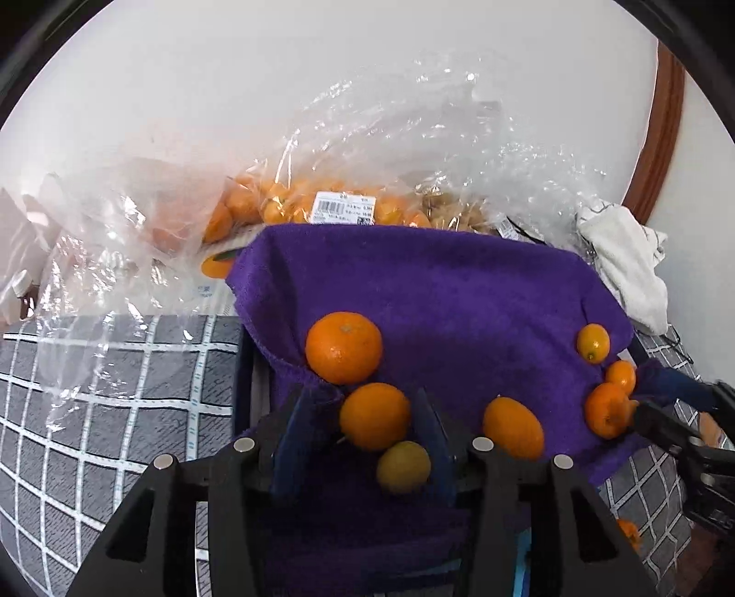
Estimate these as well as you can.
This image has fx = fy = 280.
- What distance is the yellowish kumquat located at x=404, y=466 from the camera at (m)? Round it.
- Around 0.11 m
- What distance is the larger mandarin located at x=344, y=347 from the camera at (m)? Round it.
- Around 0.14 m
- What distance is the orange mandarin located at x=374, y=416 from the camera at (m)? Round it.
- Around 0.11 m
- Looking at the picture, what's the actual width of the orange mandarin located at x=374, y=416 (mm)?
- Around 31 mm
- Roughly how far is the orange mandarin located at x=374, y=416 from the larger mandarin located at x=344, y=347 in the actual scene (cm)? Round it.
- Around 4 cm
